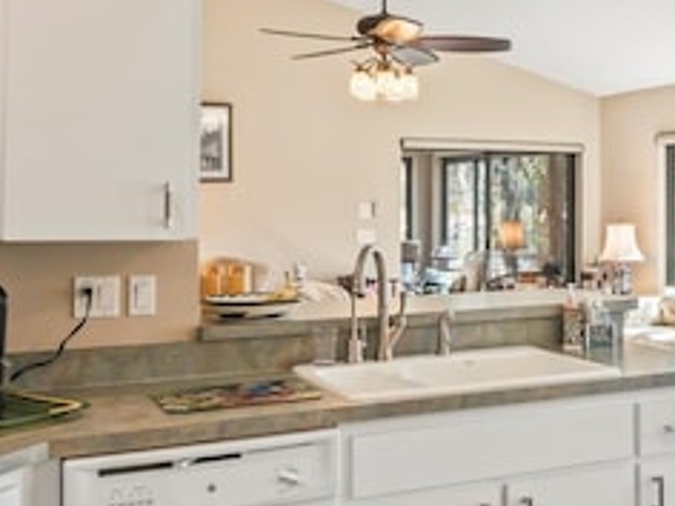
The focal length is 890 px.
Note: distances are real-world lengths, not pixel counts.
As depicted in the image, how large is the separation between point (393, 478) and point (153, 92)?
3.87 ft

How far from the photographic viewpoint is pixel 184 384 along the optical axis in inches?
104

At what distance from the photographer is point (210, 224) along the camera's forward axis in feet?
24.8

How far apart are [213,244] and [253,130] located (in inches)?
39.7

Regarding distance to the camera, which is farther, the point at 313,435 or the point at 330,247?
the point at 330,247

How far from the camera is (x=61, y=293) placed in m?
2.64

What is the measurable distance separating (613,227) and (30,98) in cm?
676

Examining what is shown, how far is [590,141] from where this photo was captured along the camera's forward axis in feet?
28.5

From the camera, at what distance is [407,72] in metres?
5.68

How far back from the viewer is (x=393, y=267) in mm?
8062

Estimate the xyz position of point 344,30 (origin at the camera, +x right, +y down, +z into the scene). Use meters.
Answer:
(0.10, -1.98, 7.90)

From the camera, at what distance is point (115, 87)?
7.93ft

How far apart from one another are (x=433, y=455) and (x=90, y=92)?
1.28m

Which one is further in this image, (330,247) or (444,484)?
(330,247)

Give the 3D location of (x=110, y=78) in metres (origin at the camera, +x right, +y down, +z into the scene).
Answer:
(-0.56, -0.45, 2.41)

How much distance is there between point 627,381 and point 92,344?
151cm

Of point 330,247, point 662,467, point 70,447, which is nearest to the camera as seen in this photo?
point 70,447

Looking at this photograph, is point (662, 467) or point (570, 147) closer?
point (662, 467)

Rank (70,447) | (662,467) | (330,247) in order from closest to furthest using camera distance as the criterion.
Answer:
(70,447) < (662,467) < (330,247)

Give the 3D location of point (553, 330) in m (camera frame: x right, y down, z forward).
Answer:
(0.77, 0.27, 3.06)

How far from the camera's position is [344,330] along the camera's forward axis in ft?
9.27

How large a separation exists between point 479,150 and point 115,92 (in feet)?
20.8

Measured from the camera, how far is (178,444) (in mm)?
2152
